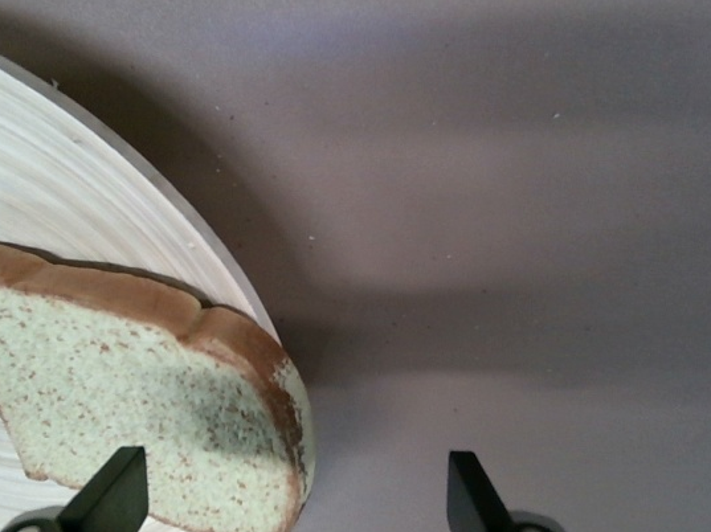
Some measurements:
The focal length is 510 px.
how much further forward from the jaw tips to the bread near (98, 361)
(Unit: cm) 1.3 centimeters
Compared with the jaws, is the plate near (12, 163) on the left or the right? left
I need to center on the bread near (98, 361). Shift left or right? left
